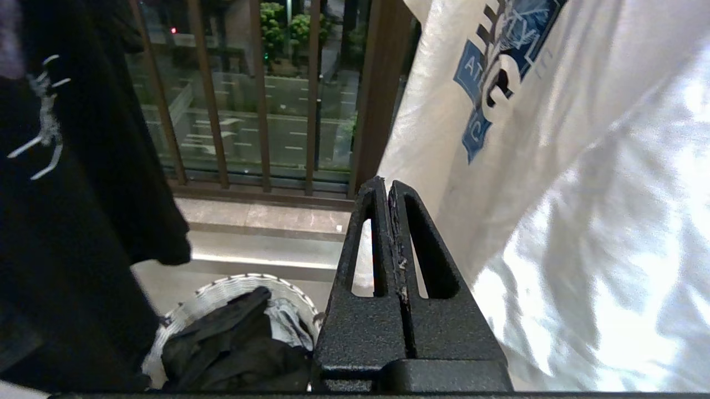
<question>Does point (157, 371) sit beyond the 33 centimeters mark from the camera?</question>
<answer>yes</answer>
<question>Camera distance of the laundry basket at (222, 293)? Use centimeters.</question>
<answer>85.0 centimeters, roughly.</answer>
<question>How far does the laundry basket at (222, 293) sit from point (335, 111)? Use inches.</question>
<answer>It's about 21.1 inches.</answer>
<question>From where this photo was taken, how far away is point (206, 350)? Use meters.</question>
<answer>The depth is 0.750 meters.</answer>
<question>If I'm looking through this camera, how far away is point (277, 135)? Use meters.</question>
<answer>0.997 meters from the camera.</answer>
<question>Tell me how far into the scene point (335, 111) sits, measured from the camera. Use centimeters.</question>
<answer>Roughly 94.0 centimeters.</answer>
